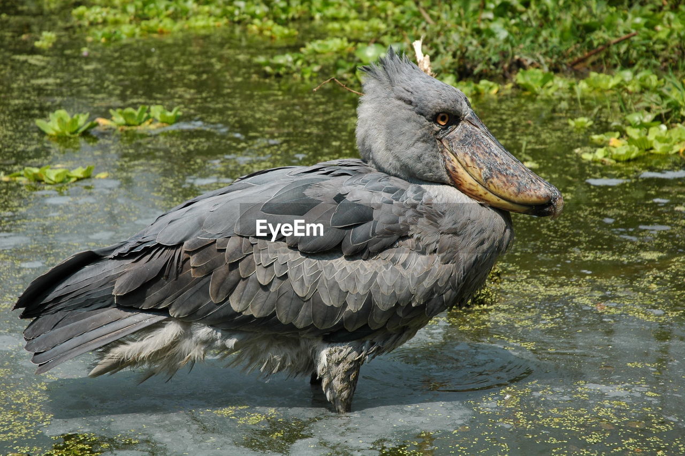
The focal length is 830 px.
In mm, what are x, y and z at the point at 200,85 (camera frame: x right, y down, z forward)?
(-1624, -1633, 9469)

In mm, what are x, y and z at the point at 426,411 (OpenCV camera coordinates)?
(357, 781, 3521)

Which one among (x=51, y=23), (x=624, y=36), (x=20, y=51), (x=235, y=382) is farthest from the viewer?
(x=51, y=23)

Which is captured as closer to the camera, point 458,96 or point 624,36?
point 458,96

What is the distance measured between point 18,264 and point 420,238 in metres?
2.74

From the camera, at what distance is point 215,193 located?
382 centimetres

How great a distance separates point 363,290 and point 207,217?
2.40ft

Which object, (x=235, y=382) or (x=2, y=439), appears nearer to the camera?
(x=2, y=439)

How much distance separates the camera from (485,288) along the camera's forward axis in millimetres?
4594

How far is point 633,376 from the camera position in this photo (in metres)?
3.74

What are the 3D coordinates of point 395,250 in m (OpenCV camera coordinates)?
(0.22, 0.09, 3.48)

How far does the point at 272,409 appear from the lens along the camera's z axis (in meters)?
3.62

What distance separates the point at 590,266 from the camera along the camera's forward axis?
494cm

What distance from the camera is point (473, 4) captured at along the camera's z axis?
9188 millimetres

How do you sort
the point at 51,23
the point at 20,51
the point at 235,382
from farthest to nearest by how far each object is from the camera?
1. the point at 51,23
2. the point at 20,51
3. the point at 235,382

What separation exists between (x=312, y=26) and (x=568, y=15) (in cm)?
486

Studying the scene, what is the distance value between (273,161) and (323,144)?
1.99ft

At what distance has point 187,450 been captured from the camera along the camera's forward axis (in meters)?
3.22

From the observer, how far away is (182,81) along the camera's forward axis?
9.67 meters

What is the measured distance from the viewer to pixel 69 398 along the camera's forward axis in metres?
3.67

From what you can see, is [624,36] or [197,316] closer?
[197,316]

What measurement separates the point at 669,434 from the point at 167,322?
2080 mm

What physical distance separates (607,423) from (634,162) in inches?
143
